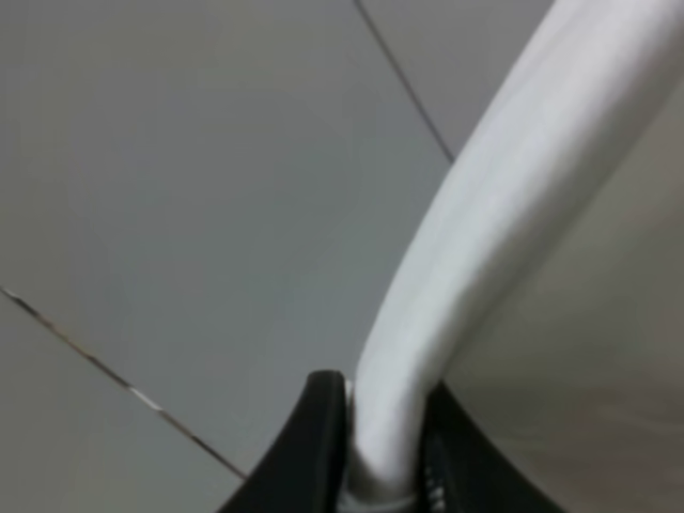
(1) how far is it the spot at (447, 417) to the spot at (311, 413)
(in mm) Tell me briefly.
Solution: About 21 millimeters apart.
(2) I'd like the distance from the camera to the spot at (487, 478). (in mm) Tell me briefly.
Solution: It's roughly 85 millimeters from the lens.
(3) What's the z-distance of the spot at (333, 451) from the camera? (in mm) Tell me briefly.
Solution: Somewhere near 95 millimeters.
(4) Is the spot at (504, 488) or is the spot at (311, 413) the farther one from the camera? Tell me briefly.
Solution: I'd go with the spot at (311, 413).
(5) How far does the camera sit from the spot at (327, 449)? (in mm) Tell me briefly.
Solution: Approximately 93 millimeters.
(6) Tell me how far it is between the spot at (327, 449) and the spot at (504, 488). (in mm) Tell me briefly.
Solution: They're about 25 millimeters apart.
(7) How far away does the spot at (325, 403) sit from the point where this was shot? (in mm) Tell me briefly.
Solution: The spot at (325, 403) sits about 106 millimeters away.
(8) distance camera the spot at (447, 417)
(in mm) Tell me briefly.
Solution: Depth: 101 millimeters.
